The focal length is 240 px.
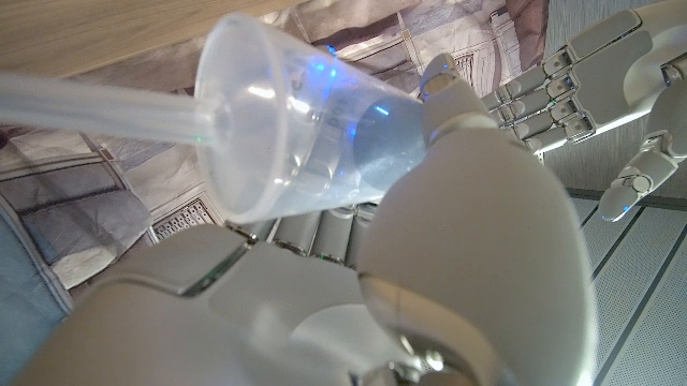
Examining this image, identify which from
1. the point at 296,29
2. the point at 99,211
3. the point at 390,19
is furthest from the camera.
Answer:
the point at 390,19

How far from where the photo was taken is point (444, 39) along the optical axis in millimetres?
784

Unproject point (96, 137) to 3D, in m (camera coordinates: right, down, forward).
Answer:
(-0.465, -0.109, 0.444)

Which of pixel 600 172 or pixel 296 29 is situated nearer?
pixel 296 29

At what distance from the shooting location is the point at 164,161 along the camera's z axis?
486 millimetres

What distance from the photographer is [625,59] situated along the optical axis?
0.206m

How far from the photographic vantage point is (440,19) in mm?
758

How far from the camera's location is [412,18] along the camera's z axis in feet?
2.380

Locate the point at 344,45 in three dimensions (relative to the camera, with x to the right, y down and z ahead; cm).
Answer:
(-0.9, -37.0, 61.5)

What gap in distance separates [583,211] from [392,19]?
205.1 centimetres

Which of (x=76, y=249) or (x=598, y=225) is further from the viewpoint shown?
(x=598, y=225)

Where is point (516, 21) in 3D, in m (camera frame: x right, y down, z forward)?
(0.629, -0.617, 0.891)

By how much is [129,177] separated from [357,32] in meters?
0.611

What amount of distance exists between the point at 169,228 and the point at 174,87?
26.6cm

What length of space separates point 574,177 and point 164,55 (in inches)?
105.19

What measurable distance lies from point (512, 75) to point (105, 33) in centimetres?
115.7

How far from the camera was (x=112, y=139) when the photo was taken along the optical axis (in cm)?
45.1

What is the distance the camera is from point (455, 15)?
30.28 inches

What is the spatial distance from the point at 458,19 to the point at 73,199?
42.40 inches

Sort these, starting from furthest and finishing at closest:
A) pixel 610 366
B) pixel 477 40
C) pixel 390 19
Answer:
pixel 610 366 > pixel 477 40 > pixel 390 19

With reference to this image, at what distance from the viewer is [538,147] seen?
0.808 ft

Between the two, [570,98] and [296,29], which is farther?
[296,29]

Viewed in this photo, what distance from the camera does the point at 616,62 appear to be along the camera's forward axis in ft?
0.685
